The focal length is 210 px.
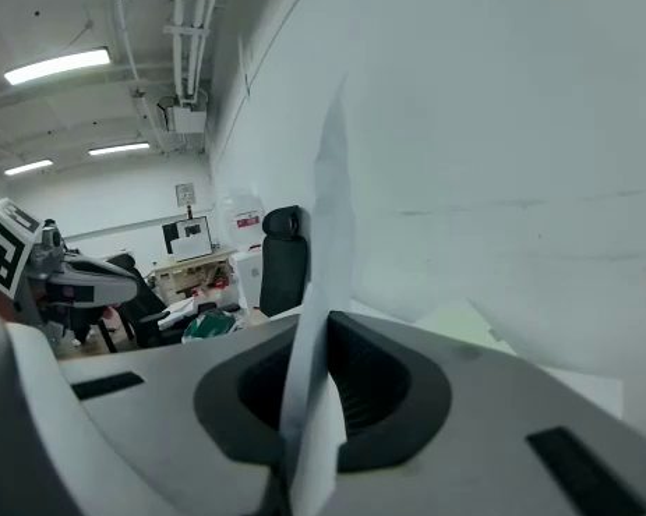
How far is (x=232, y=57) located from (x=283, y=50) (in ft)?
4.979

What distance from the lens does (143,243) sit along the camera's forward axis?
5.173 meters

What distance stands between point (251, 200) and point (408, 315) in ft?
4.766

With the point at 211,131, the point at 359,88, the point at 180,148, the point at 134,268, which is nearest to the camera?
the point at 359,88

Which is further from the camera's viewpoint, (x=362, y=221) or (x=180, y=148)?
(x=180, y=148)

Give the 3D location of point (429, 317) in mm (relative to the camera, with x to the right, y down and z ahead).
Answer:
(258, 154, 495)

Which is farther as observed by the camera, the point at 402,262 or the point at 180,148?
the point at 180,148

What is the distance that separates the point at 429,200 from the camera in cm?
47.6

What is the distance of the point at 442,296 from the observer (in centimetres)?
52.4

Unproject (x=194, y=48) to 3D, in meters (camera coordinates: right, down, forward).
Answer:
(-1.267, -1.904, 1.204)

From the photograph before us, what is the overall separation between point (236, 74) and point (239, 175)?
1.090 m

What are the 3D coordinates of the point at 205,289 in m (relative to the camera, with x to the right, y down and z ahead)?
(-1.352, 0.401, 2.326)

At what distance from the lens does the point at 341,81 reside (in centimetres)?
56.9

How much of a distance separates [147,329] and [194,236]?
1.720 m

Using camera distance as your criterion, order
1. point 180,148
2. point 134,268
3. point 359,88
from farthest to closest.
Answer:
point 180,148, point 134,268, point 359,88

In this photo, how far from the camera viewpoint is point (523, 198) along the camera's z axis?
0.297 m

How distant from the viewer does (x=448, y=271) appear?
1.609 feet

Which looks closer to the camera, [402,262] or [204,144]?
[402,262]

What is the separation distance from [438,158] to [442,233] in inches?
7.19

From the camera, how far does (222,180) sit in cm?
337.0

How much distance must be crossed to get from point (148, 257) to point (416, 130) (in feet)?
23.903

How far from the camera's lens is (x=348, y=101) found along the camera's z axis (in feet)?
1.896

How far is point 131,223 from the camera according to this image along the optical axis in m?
4.875
